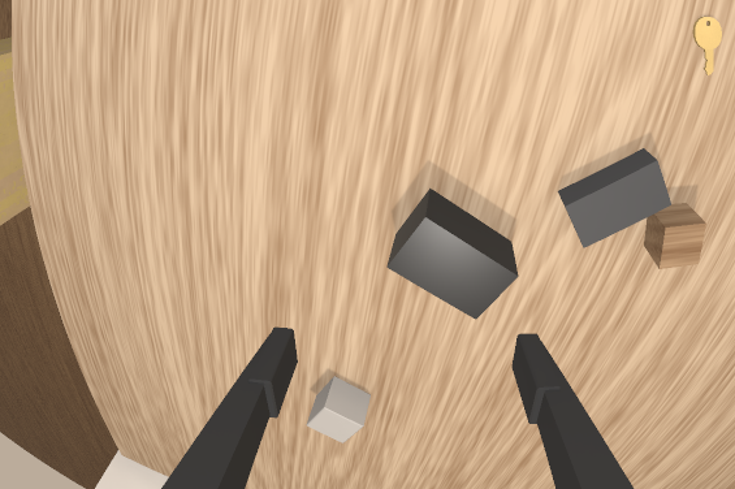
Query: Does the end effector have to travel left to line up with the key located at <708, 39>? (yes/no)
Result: no
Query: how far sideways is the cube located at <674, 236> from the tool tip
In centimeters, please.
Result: I'd say 19.3 cm to the right.
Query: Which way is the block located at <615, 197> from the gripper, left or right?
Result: Hmm, right.
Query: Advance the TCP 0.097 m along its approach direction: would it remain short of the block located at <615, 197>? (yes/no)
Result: yes
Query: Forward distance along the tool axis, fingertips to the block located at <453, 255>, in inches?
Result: Still 6.6 in.
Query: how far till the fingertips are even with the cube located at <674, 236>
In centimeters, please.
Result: Roughly 16.2 cm.
